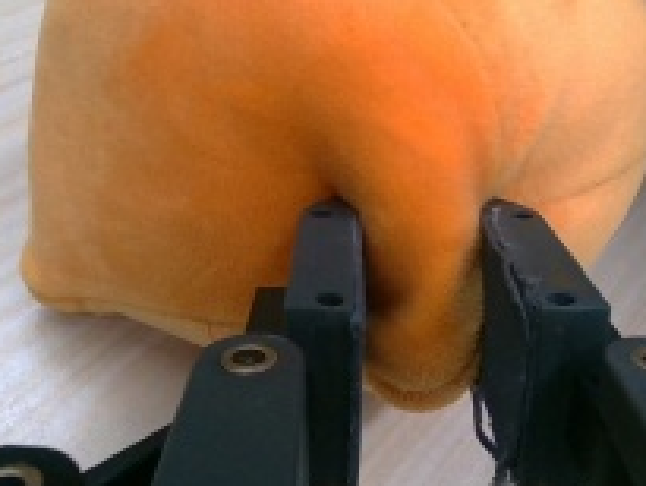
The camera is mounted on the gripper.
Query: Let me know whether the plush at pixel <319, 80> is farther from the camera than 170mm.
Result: nope
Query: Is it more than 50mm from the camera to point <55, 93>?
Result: yep
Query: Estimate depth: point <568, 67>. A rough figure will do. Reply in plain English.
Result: The distance from the camera to point <568, 67> is 99mm.
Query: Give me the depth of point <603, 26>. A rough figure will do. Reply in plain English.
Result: The depth of point <603, 26> is 113mm.
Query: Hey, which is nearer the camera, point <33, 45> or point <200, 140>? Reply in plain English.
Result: Between point <33, 45> and point <200, 140>, the one more in the foreground is point <200, 140>.
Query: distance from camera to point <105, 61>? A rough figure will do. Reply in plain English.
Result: The distance from the camera to point <105, 61> is 98mm.
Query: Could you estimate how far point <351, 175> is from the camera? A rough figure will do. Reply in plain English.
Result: From the lens, point <351, 175> is about 93mm away.
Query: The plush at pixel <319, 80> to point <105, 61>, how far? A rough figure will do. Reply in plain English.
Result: The plush at pixel <319, 80> and point <105, 61> sit about 33mm from each other.
